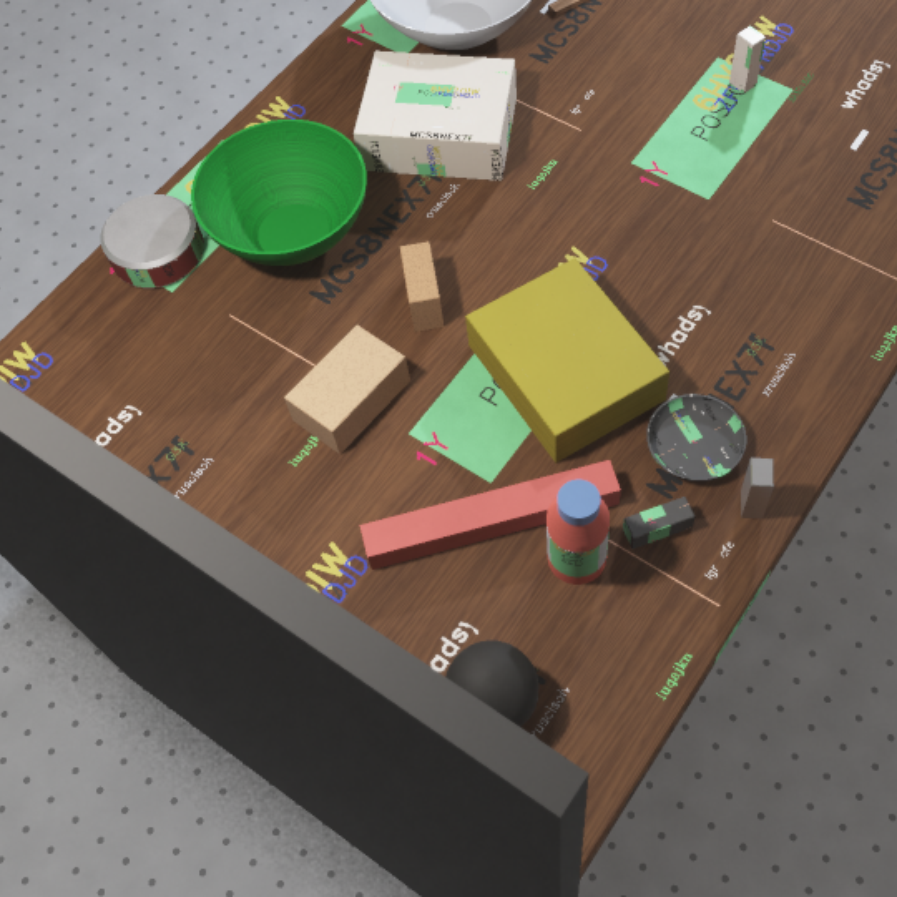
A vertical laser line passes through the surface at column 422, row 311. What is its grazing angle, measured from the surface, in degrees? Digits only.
0
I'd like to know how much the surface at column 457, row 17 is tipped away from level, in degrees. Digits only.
0
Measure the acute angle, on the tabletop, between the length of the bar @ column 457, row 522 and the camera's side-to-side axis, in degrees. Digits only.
14
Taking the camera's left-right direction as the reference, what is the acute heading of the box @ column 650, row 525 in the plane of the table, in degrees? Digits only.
19
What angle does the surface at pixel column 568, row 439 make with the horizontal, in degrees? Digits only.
89
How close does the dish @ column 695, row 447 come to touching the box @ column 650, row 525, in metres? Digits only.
0.02
